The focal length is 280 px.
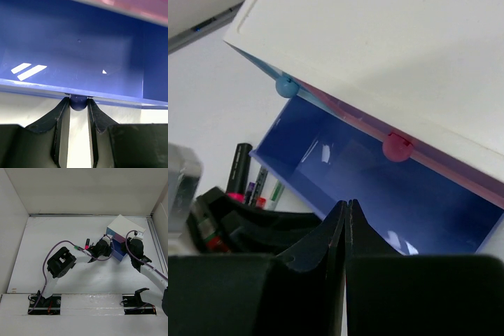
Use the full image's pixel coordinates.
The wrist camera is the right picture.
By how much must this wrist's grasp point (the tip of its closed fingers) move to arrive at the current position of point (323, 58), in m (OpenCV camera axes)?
(-0.015, -0.086, 0.018)

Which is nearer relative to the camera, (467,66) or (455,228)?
(467,66)

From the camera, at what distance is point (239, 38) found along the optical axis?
0.687 ft

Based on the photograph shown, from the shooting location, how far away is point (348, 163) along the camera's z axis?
1.058 ft

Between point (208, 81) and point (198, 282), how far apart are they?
1.759ft

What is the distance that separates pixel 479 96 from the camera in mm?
123

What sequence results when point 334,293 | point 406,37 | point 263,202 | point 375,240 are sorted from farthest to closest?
point 263,202, point 406,37, point 375,240, point 334,293

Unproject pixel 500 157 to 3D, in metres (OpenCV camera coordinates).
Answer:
(0.072, -0.004, 0.115)

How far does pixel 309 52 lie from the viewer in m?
0.17

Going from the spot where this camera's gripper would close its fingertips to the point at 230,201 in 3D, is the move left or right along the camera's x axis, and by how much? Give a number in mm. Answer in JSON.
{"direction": "left", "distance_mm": 90}

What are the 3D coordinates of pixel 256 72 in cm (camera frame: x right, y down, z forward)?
(-12.3, -14.9, 44.2)

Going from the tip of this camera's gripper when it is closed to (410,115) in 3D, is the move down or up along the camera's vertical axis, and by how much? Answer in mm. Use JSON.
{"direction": "up", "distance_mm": 47}

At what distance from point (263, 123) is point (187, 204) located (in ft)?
0.85

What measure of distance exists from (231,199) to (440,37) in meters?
0.18

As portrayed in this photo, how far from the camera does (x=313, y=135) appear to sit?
0.35m

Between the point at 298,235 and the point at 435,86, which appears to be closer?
the point at 435,86

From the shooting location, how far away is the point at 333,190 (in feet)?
1.06

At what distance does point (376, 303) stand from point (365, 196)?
27.4 centimetres

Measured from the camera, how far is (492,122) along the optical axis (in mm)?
118

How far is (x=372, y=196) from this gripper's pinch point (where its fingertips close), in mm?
153

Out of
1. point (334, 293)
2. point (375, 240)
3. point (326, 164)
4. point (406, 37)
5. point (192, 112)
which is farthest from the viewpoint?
point (192, 112)

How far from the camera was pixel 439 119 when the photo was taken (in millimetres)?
129

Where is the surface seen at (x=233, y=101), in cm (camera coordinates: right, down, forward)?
(-16.2, -10.6, 45.2)

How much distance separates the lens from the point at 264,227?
0.760 ft

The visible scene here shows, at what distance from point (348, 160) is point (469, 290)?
0.968 feet

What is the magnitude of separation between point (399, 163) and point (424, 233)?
3.02 inches

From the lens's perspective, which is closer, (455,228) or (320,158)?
(455,228)
